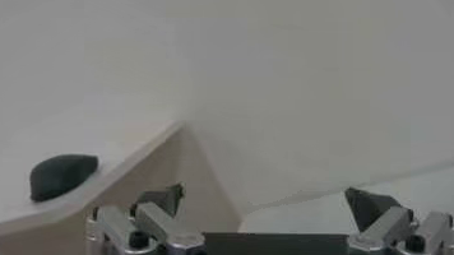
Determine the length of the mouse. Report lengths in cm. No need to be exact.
8

